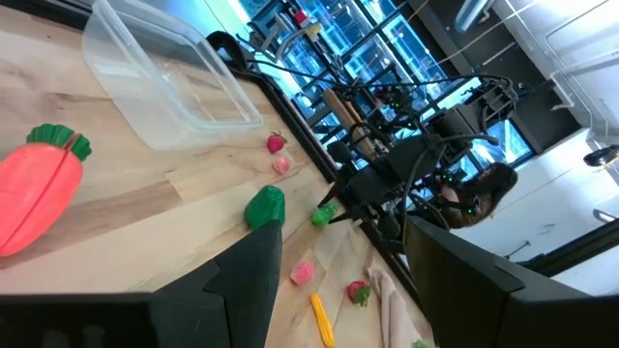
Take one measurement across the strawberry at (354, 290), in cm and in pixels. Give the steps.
Real size ~ 3.6 cm
Edge pixels: (346, 288), (368, 295)
Size in pixels = sqrt((368 - 346)**2 + (295 - 288)**2) = 23 px
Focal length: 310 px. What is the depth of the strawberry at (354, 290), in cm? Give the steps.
Depth = focal length * real size / size in pixels = 310 * 3.6 / 23 = 48.5 cm
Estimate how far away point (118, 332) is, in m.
0.04
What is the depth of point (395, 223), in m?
0.50
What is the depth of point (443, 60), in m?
3.97
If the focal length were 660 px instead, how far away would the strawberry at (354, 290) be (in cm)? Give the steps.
Depth = focal length * real size / size in pixels = 660 * 3.6 / 23 = 103.3 cm
